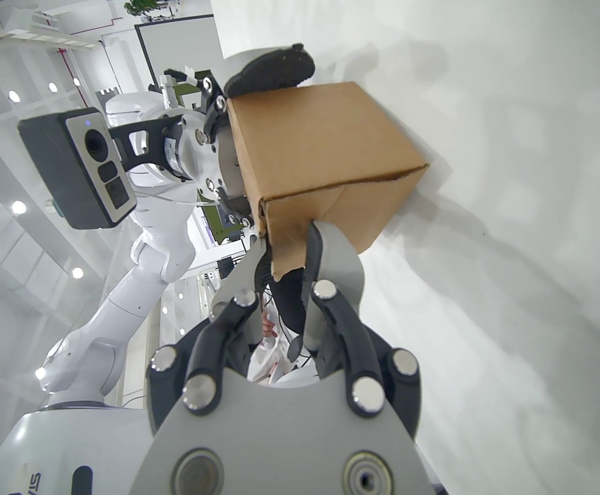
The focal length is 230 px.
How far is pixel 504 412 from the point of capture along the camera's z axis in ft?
0.37

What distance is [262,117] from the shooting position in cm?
11.9

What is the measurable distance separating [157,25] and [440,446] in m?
1.75

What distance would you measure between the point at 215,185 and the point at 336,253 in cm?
13.4

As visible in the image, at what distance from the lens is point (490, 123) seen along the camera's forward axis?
0.08m

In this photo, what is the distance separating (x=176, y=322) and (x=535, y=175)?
6765 millimetres

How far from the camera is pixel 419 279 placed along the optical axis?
151 millimetres

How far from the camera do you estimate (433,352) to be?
16.1 cm

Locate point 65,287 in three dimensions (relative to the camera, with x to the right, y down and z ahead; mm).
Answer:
(-4317, 1001, 3907)

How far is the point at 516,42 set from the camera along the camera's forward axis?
6.4 centimetres

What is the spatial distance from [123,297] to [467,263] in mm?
573

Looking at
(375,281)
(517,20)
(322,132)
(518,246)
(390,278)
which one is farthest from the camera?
(375,281)

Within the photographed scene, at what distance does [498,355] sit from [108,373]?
0.61 m

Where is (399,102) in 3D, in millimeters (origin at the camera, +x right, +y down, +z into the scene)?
(56, -71, 117)

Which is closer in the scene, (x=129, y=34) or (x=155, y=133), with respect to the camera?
(x=155, y=133)

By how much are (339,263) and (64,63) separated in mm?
7707

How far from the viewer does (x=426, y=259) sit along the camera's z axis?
5.45 inches

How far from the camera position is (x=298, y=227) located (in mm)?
116

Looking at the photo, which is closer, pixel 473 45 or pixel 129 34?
pixel 473 45

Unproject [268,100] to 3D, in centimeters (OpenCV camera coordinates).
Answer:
(-1.5, -7.7, 12.7)

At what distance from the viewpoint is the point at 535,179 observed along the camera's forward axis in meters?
0.07

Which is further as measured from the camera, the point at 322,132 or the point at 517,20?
the point at 322,132

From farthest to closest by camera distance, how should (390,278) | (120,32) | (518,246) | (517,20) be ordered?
(120,32) → (390,278) → (518,246) → (517,20)
